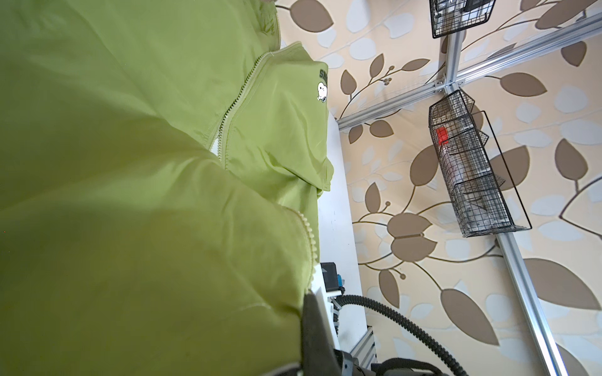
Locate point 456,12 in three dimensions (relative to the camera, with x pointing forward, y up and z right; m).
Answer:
(0.385, 0.302, 0.285)

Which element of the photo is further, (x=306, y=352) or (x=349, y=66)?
(x=349, y=66)

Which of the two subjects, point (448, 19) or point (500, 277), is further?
point (500, 277)

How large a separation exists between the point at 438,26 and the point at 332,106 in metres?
0.45

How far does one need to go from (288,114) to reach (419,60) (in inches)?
23.37

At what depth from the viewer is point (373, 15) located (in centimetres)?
53.7

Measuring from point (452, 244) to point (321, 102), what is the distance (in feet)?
1.97

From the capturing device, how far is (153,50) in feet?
0.64

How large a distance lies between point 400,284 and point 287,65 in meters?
0.69

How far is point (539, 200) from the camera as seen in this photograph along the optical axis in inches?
22.38

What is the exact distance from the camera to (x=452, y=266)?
0.63m

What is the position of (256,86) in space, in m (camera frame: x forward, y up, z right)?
(0.285, 0.129, -0.060)

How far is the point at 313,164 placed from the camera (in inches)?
15.15

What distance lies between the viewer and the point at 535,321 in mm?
501

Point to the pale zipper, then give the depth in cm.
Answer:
[241,94], 27.7 cm

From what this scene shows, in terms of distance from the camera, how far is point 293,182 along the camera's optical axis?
38.8 cm

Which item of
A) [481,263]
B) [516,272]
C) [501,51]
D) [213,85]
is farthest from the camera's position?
[501,51]

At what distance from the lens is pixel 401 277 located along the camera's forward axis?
2.261 feet
